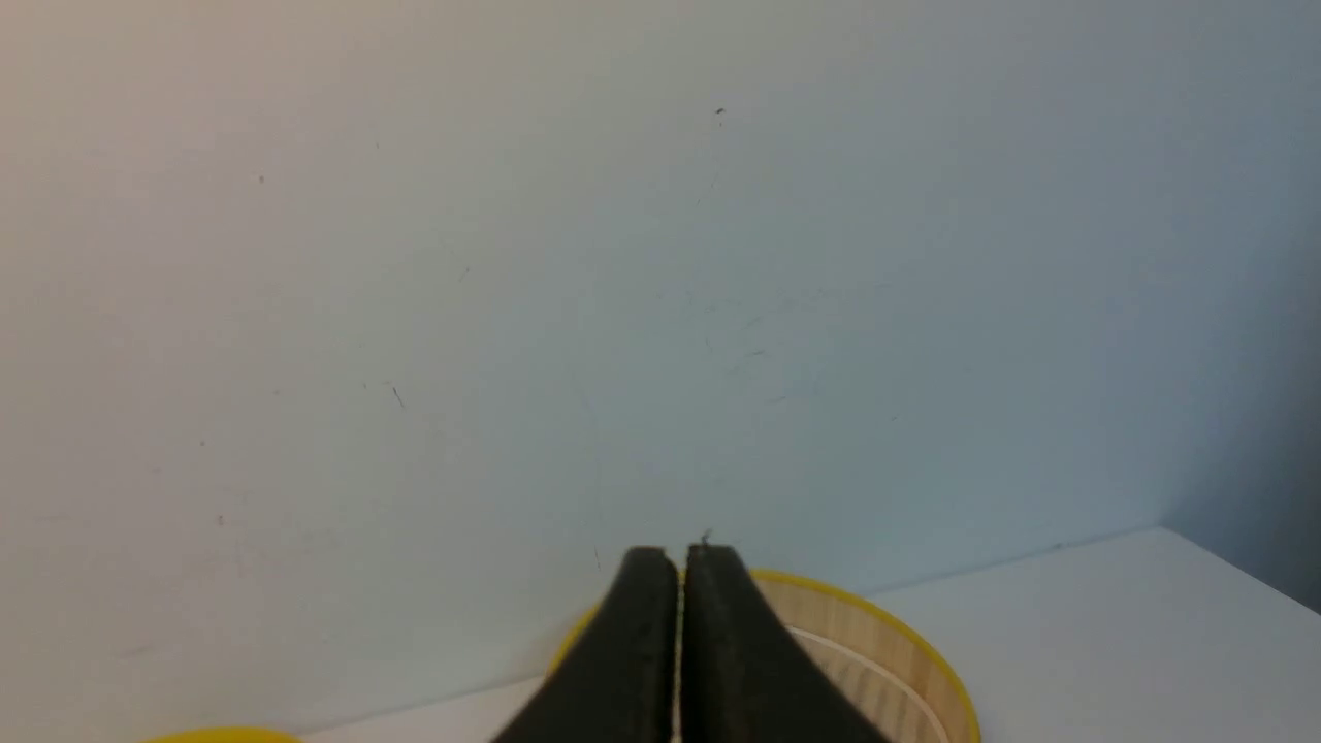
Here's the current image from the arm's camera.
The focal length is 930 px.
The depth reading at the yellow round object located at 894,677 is 64.5 cm.
